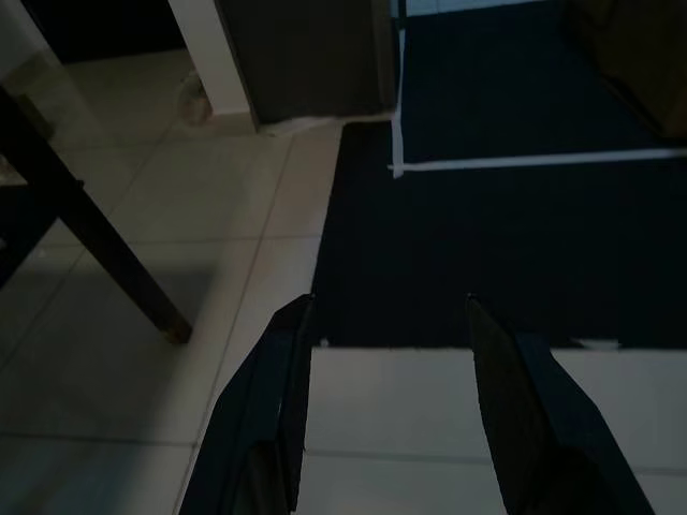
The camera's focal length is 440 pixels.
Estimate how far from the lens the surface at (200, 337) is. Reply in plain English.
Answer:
Relative to the camera, the surface at (200, 337) sits at a depth of 38.2 inches.
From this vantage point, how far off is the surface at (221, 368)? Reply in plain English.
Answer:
The surface at (221, 368) lies at roughly 35.8 inches from the camera.
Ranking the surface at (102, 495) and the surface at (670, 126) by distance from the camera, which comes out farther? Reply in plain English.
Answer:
In terms of distance to the camera, between the surface at (102, 495) and the surface at (670, 126) the larger belongs to the surface at (670, 126).
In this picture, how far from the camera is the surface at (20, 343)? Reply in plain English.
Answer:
The z-distance from the camera to the surface at (20, 343) is 41.5 inches.
